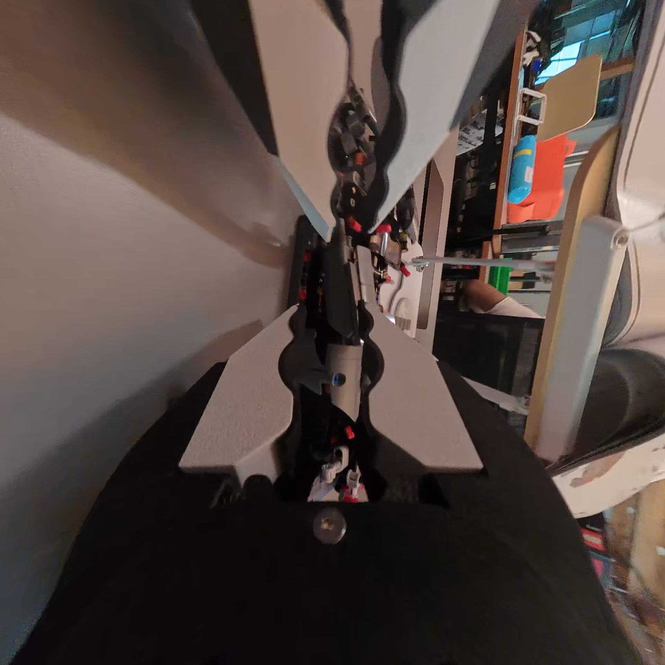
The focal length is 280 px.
Operator: Determine the distance from the counter at column 126, row 269 to pixel column 305, row 427. Tell me briefly.
Robot: roughly 5.3 inches
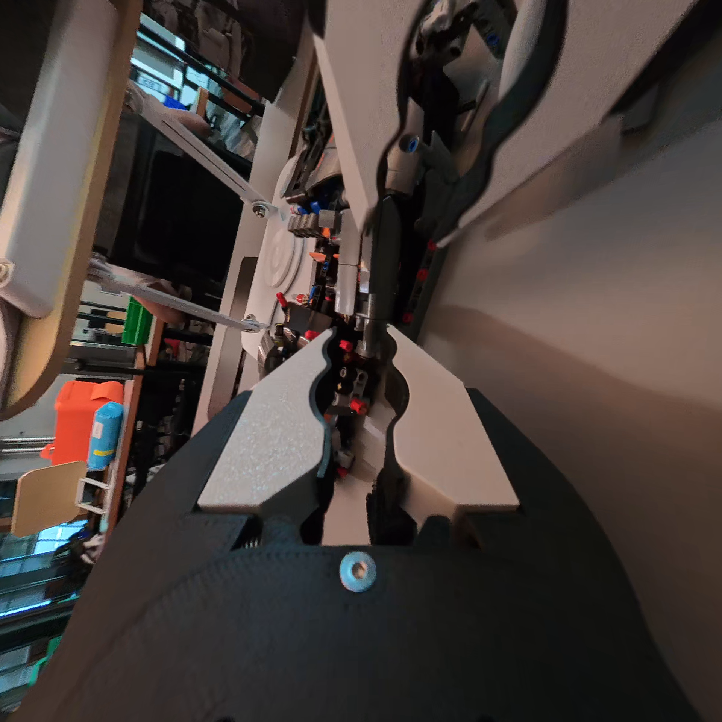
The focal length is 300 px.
Operator: Determine the distance from the long dark grey lego build at column 384, row 250 to the lego model at column 357, row 297. Tell me briefly.
Robot: roughly 1.0 inches
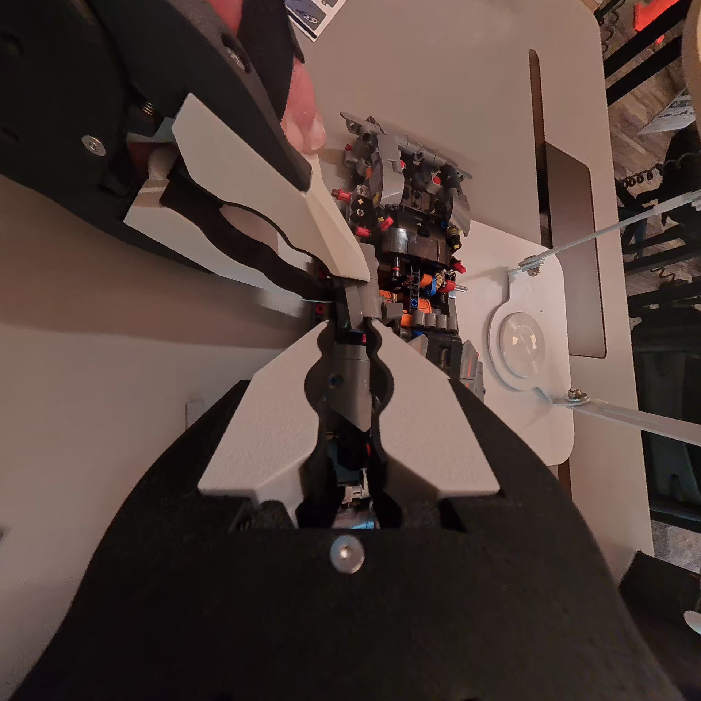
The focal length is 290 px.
Operator: Determine the distance from the round lens at column 521, row 341 to the lego model at column 413, row 242. Tell me briefly.
Robot: roughly 6.2 inches
